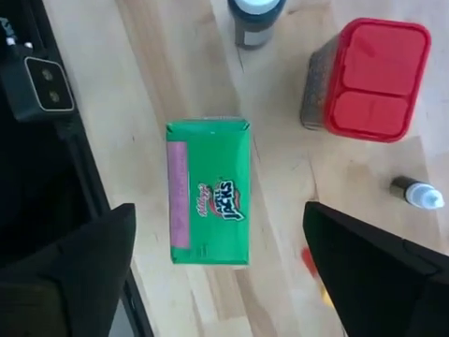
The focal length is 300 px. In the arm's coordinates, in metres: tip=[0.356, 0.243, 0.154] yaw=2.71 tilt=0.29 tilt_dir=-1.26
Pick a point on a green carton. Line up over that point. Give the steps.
Green carton: at (209, 190)
Spot straight below the gripper: (235, 196)
Offset right in the picture ≈ -0.012 m
Offset up in the picture ≈ 0.002 m
Picture right, in the arm's axes = (cos(yaw), sin(yaw)) = (cos(2.71), sin(2.71)) = (-0.908, 0.418)
Picture up, in the arm's axes = (-sin(yaw), cos(yaw)) = (-0.418, -0.908)
Move = offset right × picture right + offset up × picture up = -0.012 × (-0.908, 0.418) + 0.002 × (-0.418, -0.908) = (0.010, -0.007) m
New position = tip + move = (0.356, 0.243) + (0.010, -0.007) = (0.366, 0.236) m
Distance to move = √(0.010² + (-0.007)²) = 0.012 m
Lined up before the move (within 0.02 m)? 0.012 < 0.02, so yes
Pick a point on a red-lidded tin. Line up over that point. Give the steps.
Red-lidded tin: at (366, 79)
Spot straight below the gripper: (235, 196)
Offset right in the picture ≈ 0.069 m
Offset up in the picture ≈ 0.059 m
Picture right, in the arm's axes = (cos(yaw), sin(yaw)) = (cos(2.71), sin(2.71)) = (-0.908, 0.418)
Picture up, in the arm's axes = (-sin(yaw), cos(yaw)) = (-0.418, -0.908)
Move = offset right × picture right + offset up × picture up = 0.069 × (-0.908, 0.418) + 0.059 × (-0.418, -0.908) = (-0.087, -0.025) m
New position = tip + move = (0.356, 0.243) + (-0.087, -0.025) = (0.269, 0.218) m
Distance to move = √((-0.087)² + (-0.025)²) = 0.091 m
Lined up before the move (within 0.02 m)? 0.091 ≥ 0.02, so no
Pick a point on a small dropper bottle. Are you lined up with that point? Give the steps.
Small dropper bottle: at (417, 193)
Spot straight below the gripper: (235, 196)
Offset right in the picture ≈ 0.126 m
Offset up in the picture ≈ -0.016 m
Picture right, in the arm's axes = (cos(yaw), sin(yaw)) = (cos(2.71), sin(2.71)) = (-0.908, 0.418)
Picture up, in the arm's axes = (-sin(yaw), cos(yaw)) = (-0.418, -0.908)
Move = offset right × picture right + offset up × picture up = 0.126 × (-0.908, 0.418) + (-0.016) × (-0.418, -0.908) = (-0.108, 0.067) m
New position = tip + move = (0.356, 0.243) + (-0.108, 0.067) = (0.248, 0.310) m
Distance to move = √((-0.108)² + 0.067²) = 0.127 m
Lined up (within 0.02 m)? 0.127 ≥ 0.02, so no
